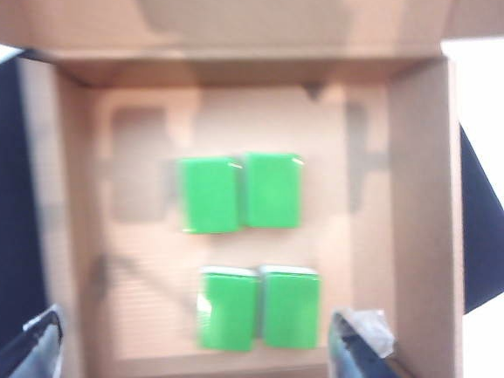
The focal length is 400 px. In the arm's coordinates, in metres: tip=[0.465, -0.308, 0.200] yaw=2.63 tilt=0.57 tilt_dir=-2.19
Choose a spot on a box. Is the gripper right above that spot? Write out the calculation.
Box: at (313, 58)
Spot straight below the gripper: (198, 242)
Offset right in the image ~ 0.055 m
Offset up in the image ~ 0.101 m
Image right, in the arm's axes = (cos(yaw), sin(yaw)) = (cos(2.63), sin(2.63)) = (-0.872, 0.490)
Image up, in the arm's axes = (-sin(yaw), cos(yaw)) = (-0.490, -0.872)
Move = offset right * image right + offset up * image up = 0.055 * (-0.872, 0.490) + 0.101 * (-0.490, -0.872) = (-0.097, -0.061) m
New position = tip + move = (0.465, -0.308) + (-0.097, -0.061) = (0.368, -0.369) m
Length of the move = sqrt((-0.097)**2 + (-0.061)**2) = 0.115 m
Lined up (within 0.02 m)? 0.115 >= 0.02, so no
